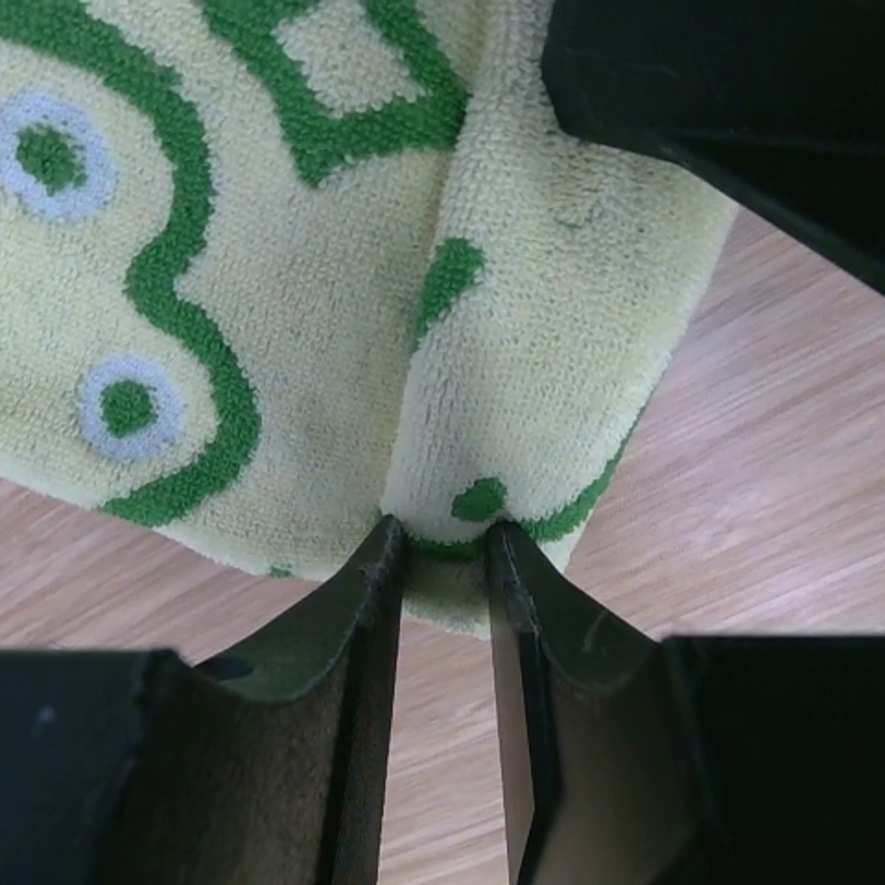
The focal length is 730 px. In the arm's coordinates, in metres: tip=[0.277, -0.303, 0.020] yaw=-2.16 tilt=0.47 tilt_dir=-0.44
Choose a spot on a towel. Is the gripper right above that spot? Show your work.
Towel: at (255, 277)
Going straight down, the gripper lands at: (451, 535)
Gap right in the picture ≈ -0.035 m
Gap up in the picture ≈ 0.052 m
Picture right, in the arm's axes = (cos(yaw), sin(yaw)) = (cos(-2.16), sin(-2.16)) = (-0.556, -0.831)
Picture up, in the arm's axes = (-sin(yaw), cos(yaw)) = (0.831, -0.556)
Move = gap right * picture right + gap up * picture up = -0.035 * (-0.556, -0.831) + 0.052 * (0.831, -0.556) = (0.063, 0.000) m
New position = tip + move = (0.277, -0.303) + (0.063, 0.000) = (0.340, -0.303) m
Length of the move = sqrt(0.063^2 + 0.000^2) = 0.063 m
Lined up (within 0.02 m)? 0.063 >= 0.02, so no
